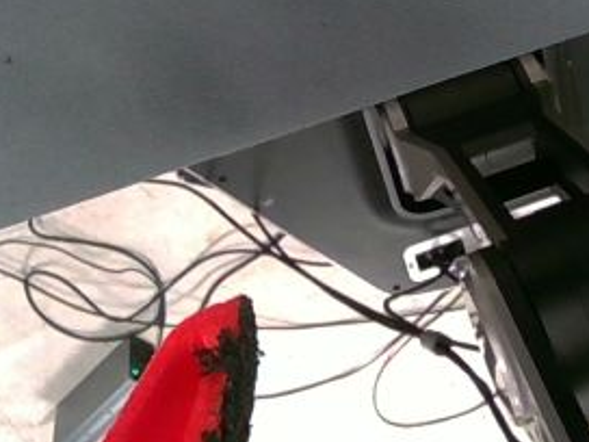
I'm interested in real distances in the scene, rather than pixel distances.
The distance from the spot at 219,274 to the spot at 557,412 is 96.9 cm.
The distance from the spot at 388,29 to the spot at 198,384 is 13.2 cm.
The distance from the spot at 533,323 to the spot at 310,375 is 108.8 cm.
Along the camera's viewing axis, the spot at 200,284 is 136.7 cm out.
The picture puts the spot at 557,412 at a depth of 42.2 cm.
